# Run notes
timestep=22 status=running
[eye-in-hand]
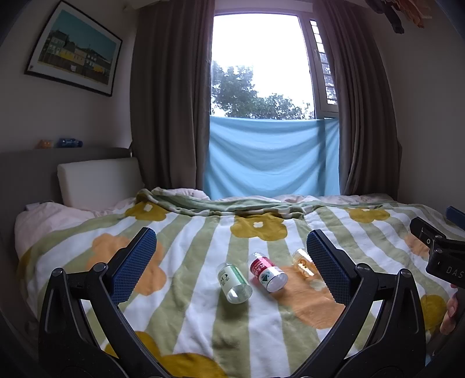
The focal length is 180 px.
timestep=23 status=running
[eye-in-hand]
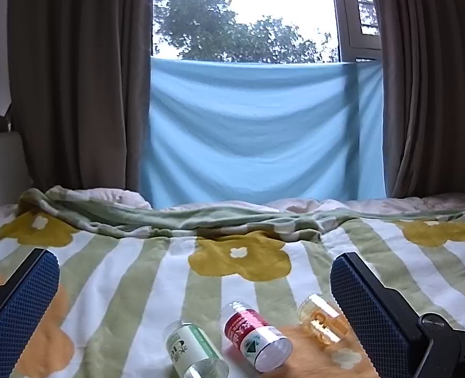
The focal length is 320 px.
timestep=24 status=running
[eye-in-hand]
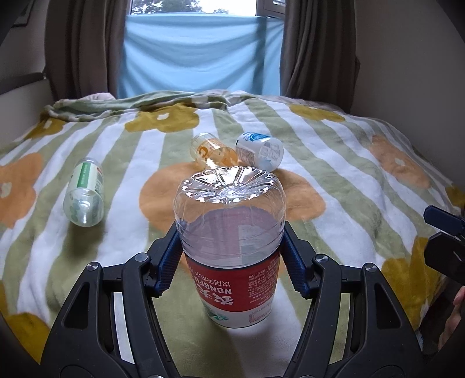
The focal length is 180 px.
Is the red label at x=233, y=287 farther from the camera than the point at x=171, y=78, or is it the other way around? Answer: The point at x=171, y=78.
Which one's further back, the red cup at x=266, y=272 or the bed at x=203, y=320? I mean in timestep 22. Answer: The red cup is more distant.
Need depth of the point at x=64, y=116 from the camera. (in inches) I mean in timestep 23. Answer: About 42.8 inches.
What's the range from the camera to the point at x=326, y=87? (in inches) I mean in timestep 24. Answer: Looks like 40.3 inches.
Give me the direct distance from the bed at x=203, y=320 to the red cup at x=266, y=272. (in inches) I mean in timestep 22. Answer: Estimated: 7.6 inches.
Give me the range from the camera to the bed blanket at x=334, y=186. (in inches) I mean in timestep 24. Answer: That's 11.3 inches.
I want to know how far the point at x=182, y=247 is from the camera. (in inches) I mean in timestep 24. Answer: The camera is 4.0 inches from the point at x=182, y=247.
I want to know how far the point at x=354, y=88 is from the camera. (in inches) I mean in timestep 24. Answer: 38.3 inches, roughly.
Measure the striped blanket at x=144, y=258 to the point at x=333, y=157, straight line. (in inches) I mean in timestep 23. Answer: About 38.4 inches.
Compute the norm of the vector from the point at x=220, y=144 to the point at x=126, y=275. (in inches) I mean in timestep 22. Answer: approx 51.3 inches
